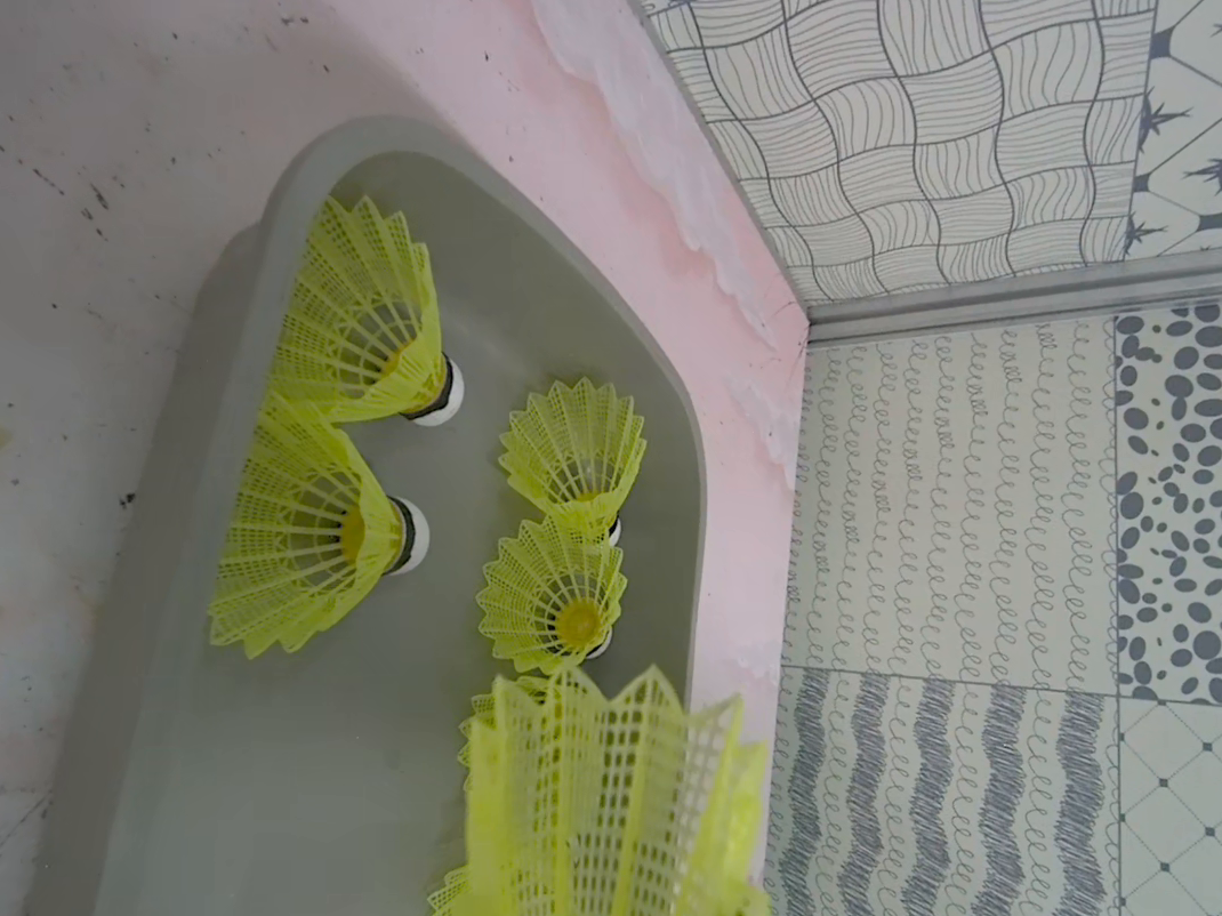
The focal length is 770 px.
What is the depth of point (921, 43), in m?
0.487
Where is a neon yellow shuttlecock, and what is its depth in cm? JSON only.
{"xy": [569, 459], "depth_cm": 34.5}
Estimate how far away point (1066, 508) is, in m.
0.677
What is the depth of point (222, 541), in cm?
16.3
